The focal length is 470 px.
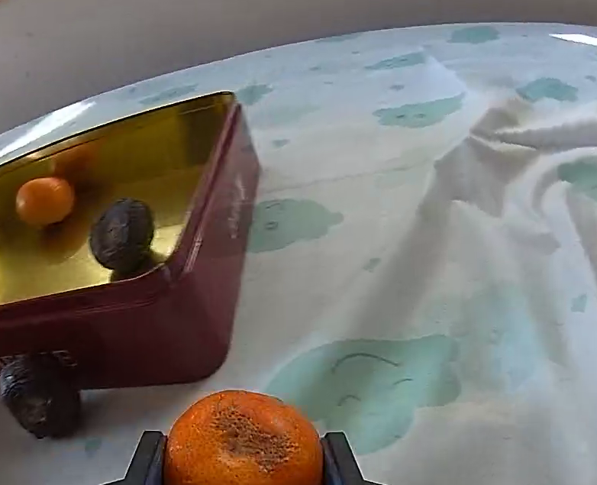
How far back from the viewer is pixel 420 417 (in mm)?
136

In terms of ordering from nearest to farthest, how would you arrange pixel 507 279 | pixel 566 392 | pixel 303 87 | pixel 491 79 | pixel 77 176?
pixel 566 392 → pixel 507 279 → pixel 77 176 → pixel 491 79 → pixel 303 87

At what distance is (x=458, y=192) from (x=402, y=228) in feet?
0.131

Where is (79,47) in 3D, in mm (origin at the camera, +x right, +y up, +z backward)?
(-336, 329, -653)

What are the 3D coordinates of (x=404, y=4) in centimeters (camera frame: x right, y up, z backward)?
(15.1, 33.3, -58.1)

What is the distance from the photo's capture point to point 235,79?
1.535ft

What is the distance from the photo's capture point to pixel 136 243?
225 mm

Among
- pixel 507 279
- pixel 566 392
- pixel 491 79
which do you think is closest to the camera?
pixel 566 392

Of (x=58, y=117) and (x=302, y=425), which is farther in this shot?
(x=58, y=117)

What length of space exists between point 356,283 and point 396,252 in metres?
0.023

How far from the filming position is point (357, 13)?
1.958ft

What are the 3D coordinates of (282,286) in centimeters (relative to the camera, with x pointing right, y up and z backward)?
(-0.7, -1.9, -20.1)

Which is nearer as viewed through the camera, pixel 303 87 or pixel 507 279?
pixel 507 279

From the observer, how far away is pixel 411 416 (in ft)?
0.448

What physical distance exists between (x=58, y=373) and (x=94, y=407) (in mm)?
22

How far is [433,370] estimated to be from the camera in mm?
148

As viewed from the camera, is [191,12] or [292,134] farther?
[191,12]

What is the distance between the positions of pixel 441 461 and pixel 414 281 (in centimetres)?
7.5

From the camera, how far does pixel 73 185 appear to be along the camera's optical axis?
12.53 inches

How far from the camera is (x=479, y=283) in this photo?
0.571ft

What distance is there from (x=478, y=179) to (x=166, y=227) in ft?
0.559

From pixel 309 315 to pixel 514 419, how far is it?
0.288 ft

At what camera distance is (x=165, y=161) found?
0.309m
